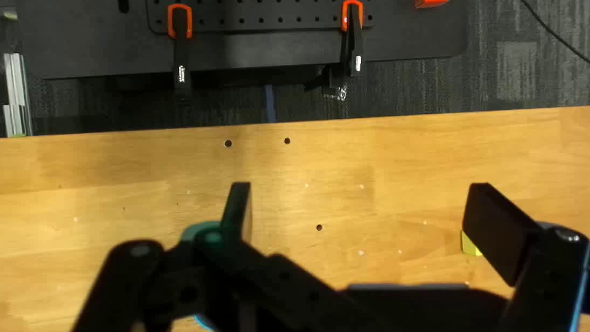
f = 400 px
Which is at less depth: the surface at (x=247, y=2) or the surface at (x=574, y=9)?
The surface at (x=247, y=2).

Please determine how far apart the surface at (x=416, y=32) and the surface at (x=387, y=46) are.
Roughly 5.4 centimeters.

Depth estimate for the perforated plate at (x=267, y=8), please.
Roughly 55.0 centimeters.

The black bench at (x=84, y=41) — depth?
Roughly 50.8 centimeters.

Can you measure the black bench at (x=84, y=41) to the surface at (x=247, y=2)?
Roughly 21.7 centimeters.

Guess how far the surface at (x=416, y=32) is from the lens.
Roughly 61.0 centimeters.

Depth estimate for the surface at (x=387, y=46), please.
Roughly 60.1 centimeters.

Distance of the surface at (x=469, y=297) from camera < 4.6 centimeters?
No.

